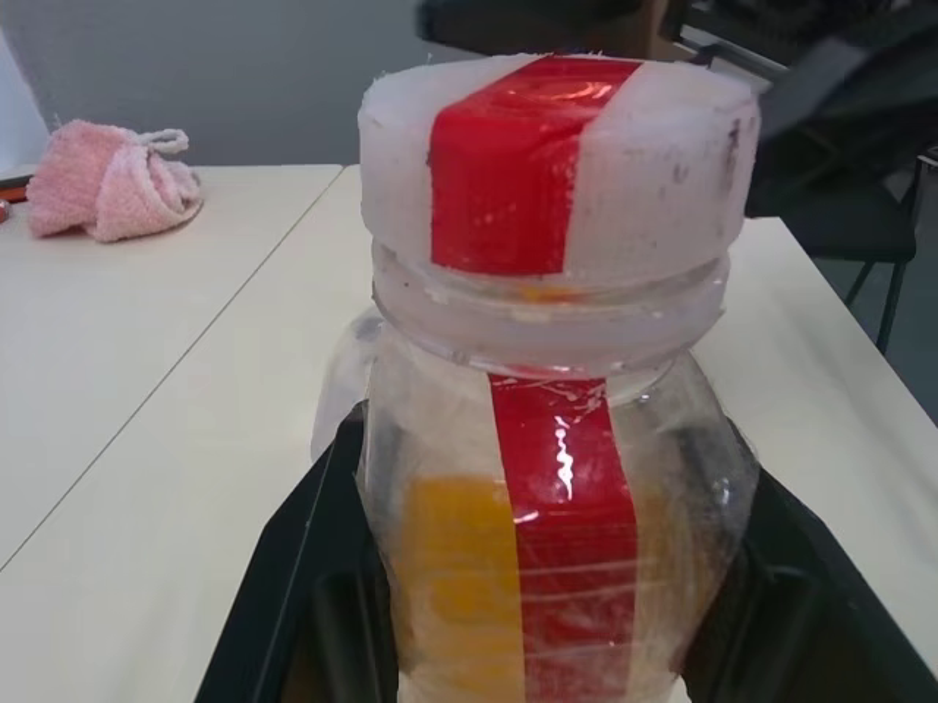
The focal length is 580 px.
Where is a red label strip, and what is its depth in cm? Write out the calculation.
Pixel: (567, 489)
Opposite edges: (517, 541), (636, 528)
Size in pixels = √((636 − 517)² + (541 − 528)²) = 120 px
Actual size ≈ 1.2 cm
Depth = focal length × actual size ÷ size in pixels = 580 × 1.2 ÷ 120 = 5.8 cm
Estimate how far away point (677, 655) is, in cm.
6.6
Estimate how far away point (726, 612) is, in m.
0.063
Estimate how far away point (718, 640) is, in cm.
6.4
